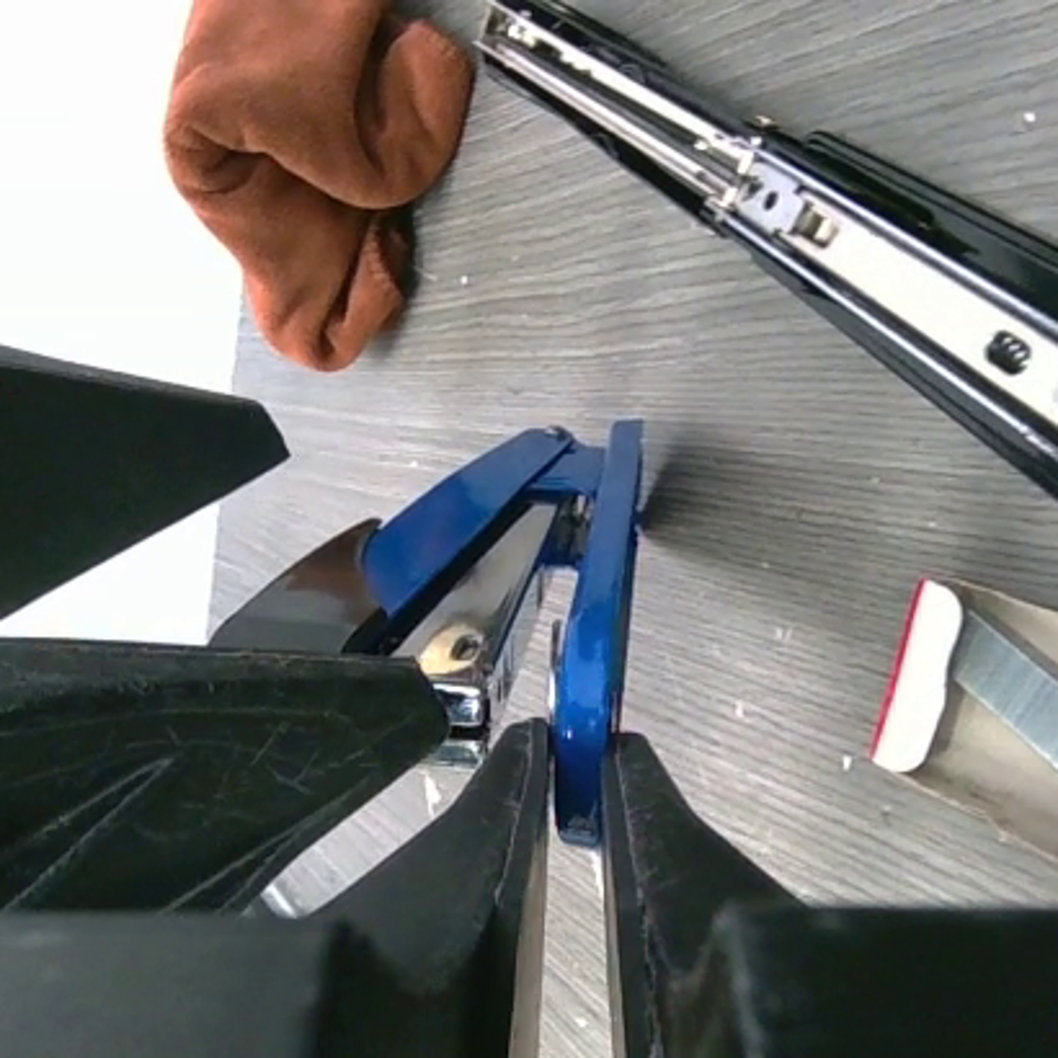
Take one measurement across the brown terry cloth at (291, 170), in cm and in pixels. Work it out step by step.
Physical size ~ 8.6 cm
Endpoints: (167, 139), (414, 201)
Size in the image = sqrt((414 - 167)**2 + (201 - 139)**2) = 255 px
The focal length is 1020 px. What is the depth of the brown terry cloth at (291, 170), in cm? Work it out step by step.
Depth = focal length * physical size / size in the image = 1020 * 8.6 / 255 = 34.4 cm
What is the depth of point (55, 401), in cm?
18.3
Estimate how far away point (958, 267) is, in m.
0.169
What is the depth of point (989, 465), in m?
0.193
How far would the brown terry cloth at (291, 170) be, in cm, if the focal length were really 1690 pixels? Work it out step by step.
Depth = focal length * physical size / size in the image = 1690 * 8.6 / 255 = 57.0 cm
